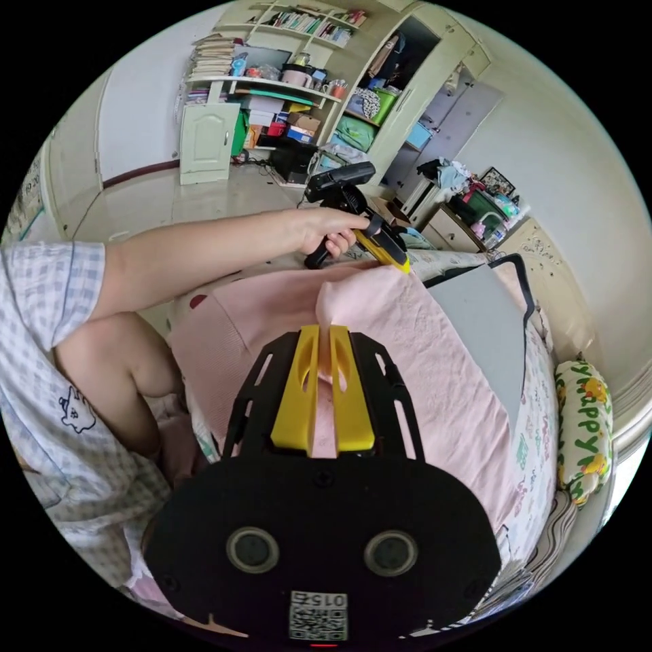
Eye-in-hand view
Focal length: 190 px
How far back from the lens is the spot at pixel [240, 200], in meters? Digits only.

1.181

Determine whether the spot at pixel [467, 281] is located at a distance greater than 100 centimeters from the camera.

No

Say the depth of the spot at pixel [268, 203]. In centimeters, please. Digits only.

127.0

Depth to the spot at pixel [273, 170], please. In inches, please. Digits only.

61.4

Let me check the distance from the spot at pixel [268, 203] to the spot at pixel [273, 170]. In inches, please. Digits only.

29.4

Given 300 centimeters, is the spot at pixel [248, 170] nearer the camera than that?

Yes

